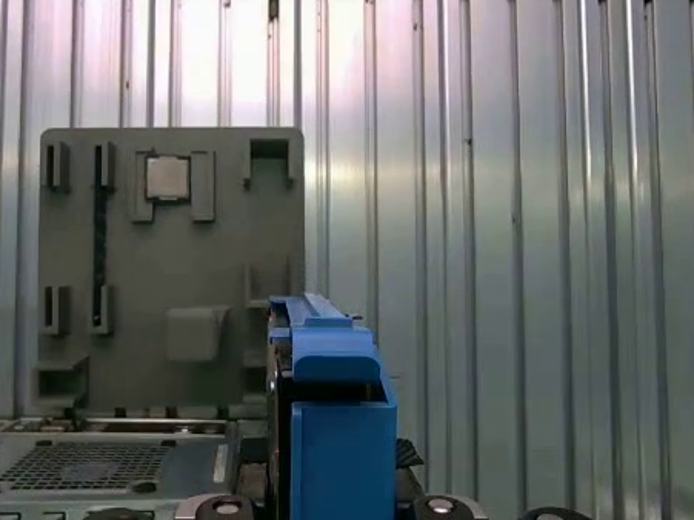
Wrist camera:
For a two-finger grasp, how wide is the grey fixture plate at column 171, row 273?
roughly 20.5 cm

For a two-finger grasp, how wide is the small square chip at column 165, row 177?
roughly 3.3 cm

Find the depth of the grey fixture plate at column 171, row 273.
Looks like 47.7 cm.

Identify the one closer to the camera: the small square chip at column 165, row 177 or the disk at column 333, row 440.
The disk is nearer the lens.

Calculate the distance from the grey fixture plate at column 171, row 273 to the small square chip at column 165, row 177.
Approximately 7.4 cm.

